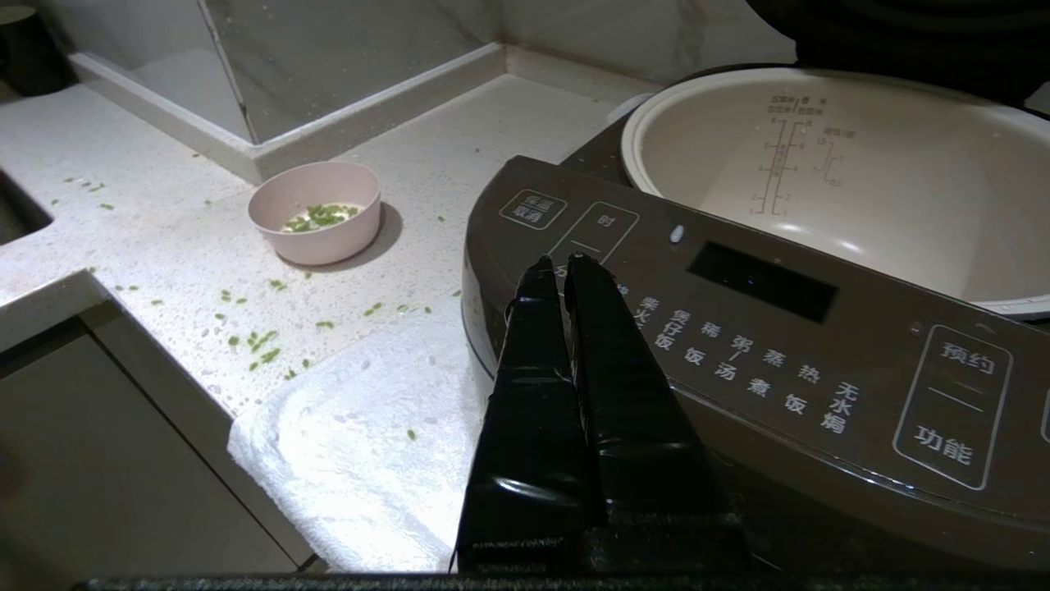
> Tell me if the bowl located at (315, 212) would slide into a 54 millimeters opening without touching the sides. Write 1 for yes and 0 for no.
0
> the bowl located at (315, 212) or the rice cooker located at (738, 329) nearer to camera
rice cooker
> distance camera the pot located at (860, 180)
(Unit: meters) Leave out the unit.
0.37
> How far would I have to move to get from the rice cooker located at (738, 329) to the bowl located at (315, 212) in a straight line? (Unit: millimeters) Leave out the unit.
481
